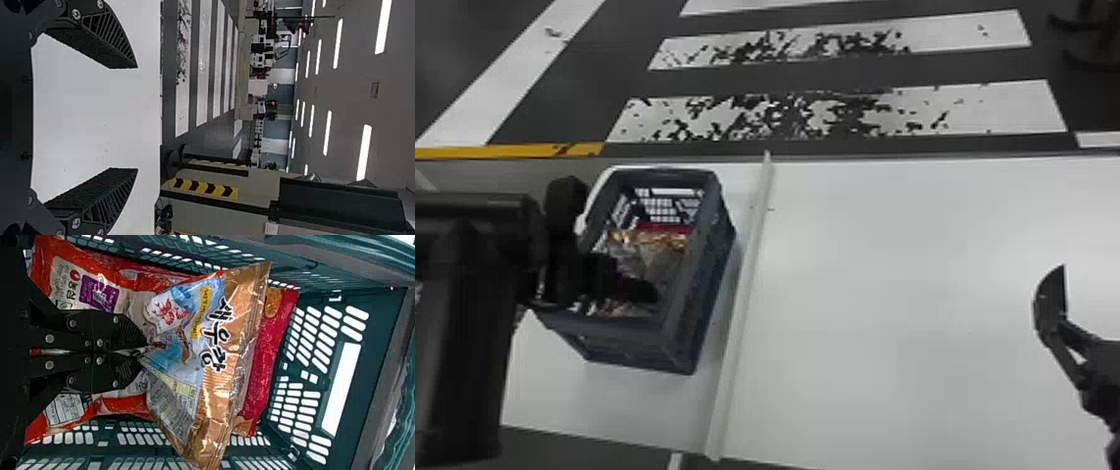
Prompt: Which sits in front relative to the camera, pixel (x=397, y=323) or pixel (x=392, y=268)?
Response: pixel (x=392, y=268)

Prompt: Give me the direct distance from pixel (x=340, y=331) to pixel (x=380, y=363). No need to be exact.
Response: 2 inches

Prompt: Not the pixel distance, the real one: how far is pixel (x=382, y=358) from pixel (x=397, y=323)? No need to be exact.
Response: 1 inch

